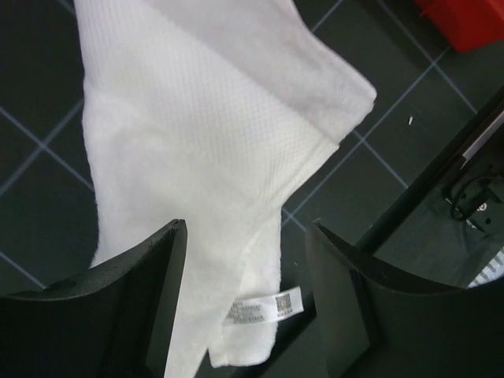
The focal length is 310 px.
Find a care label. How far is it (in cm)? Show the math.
Position in the image: (277, 307)
Edge pixels: (259, 298), (265, 322)
Size in pixels = √((265 − 259)² + (322 − 298)²) = 25 px
True size ≈ 2.4 cm
Depth = focal length × true size / size in pixels = 310 × 2.4 / 25 = 29.8 cm
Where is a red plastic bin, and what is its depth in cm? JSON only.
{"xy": [471, 24], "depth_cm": 26.2}
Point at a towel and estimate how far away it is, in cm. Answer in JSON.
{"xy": [217, 105], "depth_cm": 23.6}
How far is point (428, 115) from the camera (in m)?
0.311
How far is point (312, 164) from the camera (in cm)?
26.8
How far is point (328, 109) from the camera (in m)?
0.261
